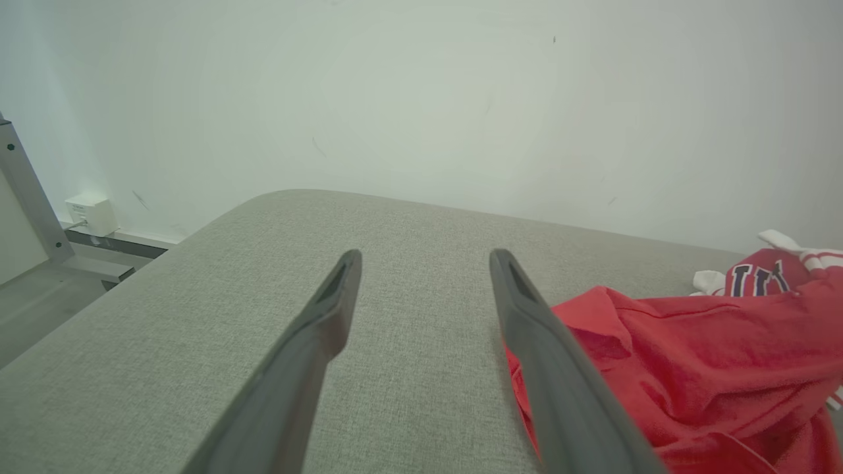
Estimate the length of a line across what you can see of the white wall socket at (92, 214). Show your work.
Physical span ≈ 10.9 cm
Edge pixels: (85, 192), (100, 236)
Apparent span = √((100 - 85)² + (236 - 192)²) = 46 px
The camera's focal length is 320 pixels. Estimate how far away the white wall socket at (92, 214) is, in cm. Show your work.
Distance from the camera = focal length × physical span / apparent span = 320 × 10.9 / 46 = 75.8 cm
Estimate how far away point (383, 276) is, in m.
0.292
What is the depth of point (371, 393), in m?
0.198
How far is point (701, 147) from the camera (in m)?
0.528
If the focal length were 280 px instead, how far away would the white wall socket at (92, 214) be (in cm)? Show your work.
Distance from the camera = focal length × physical span / apparent span = 280 × 10.9 / 46 = 66.3 cm
